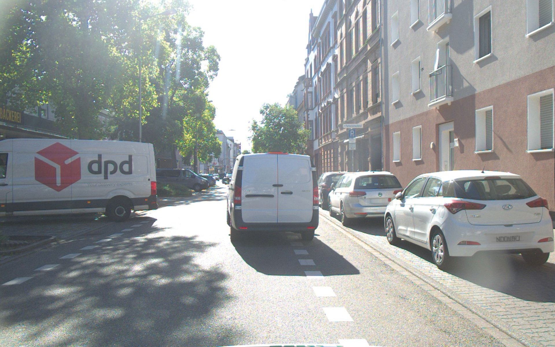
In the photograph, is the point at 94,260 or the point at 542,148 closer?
the point at 94,260

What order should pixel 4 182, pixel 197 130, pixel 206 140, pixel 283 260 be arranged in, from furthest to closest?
pixel 206 140
pixel 197 130
pixel 4 182
pixel 283 260

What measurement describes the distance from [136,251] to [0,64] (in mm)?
12758

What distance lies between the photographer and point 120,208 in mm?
15235

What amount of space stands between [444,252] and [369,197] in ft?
17.7

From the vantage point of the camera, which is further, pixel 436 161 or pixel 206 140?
pixel 206 140

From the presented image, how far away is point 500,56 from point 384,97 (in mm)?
11748

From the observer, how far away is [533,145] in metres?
12.1

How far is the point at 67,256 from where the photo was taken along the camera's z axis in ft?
29.1

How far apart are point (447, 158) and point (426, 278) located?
12.0 m

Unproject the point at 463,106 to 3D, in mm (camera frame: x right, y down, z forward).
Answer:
(6201, -2092, 15943)

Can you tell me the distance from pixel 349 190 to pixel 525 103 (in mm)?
5122

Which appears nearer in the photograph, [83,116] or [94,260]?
[94,260]

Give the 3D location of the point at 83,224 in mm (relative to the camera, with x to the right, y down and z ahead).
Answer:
(-6103, 1574, 14381)

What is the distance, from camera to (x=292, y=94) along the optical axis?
77.4 metres

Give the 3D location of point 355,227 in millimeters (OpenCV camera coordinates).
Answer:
(2051, 1494, 12964)

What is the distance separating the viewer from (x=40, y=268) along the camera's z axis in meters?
7.79

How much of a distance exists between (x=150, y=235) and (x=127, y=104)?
17975mm

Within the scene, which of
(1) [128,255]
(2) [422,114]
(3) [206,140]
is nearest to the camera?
(1) [128,255]

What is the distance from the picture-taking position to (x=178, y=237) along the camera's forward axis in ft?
35.5

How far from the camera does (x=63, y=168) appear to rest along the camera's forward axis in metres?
14.5

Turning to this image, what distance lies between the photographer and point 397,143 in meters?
23.7

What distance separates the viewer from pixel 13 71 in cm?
1831
